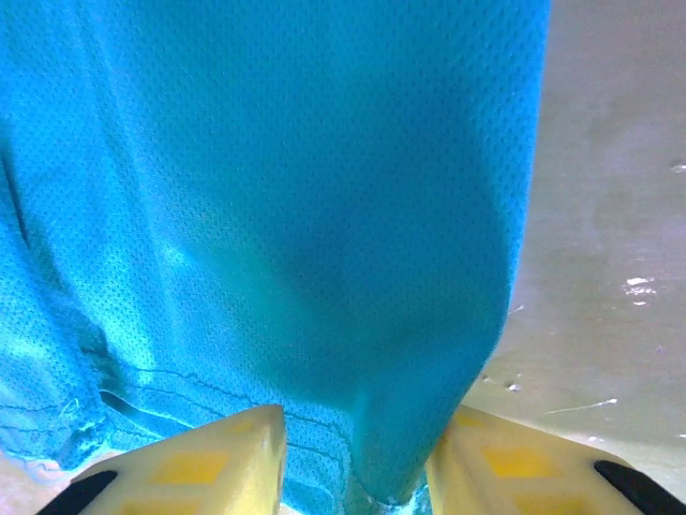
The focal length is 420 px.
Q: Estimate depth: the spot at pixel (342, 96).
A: Somewhere near 7.3 centimeters.
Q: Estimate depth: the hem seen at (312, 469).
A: Somewhere near 11.4 centimeters.
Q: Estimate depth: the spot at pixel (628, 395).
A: Somewhere near 8.6 centimeters.
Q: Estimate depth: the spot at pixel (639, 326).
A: Somewhere near 8.0 centimeters.
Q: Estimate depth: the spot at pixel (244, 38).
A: Somewhere near 7.3 centimeters.
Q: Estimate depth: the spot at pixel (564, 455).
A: Somewhere near 6.6 centimeters.
